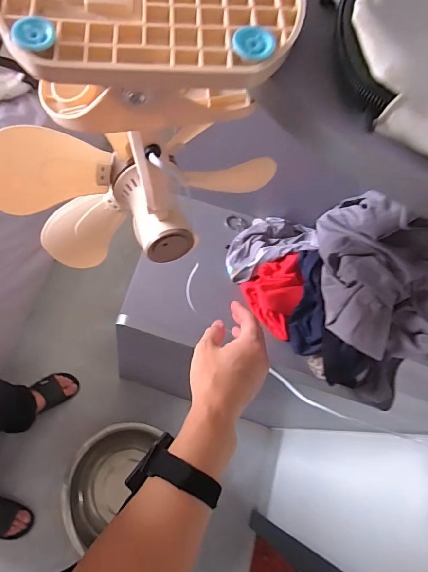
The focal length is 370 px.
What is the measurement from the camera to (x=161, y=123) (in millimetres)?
209

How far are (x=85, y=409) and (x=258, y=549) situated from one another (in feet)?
2.13

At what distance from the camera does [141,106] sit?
0.636ft

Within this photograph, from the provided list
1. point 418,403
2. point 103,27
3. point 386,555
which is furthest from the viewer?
point 386,555

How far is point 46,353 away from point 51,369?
58 millimetres

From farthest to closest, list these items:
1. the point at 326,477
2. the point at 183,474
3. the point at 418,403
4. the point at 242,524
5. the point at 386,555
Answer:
the point at 242,524
the point at 326,477
the point at 386,555
the point at 418,403
the point at 183,474

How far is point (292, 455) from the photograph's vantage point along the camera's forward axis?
41.40 inches

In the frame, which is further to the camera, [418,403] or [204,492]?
[418,403]

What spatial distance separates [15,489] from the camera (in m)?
1.00

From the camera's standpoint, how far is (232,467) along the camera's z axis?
3.973 feet

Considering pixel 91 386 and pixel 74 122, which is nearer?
pixel 74 122

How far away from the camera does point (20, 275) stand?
938 mm

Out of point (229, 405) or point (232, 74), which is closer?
point (232, 74)

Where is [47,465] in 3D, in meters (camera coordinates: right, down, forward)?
(-0.514, 0.542, 1.047)

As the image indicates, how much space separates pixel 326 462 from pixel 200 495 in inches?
27.59

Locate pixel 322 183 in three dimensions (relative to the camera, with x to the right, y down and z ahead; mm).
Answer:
(162, -164, 653)

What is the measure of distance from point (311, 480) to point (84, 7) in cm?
101.9

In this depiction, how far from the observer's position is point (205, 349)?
411mm

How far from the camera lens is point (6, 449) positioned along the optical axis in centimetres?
100.9

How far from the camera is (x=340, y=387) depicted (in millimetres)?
610

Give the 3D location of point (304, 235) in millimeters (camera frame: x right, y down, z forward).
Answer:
(141, -86, 686)

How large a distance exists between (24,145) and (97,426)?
978mm

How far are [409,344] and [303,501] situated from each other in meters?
0.57
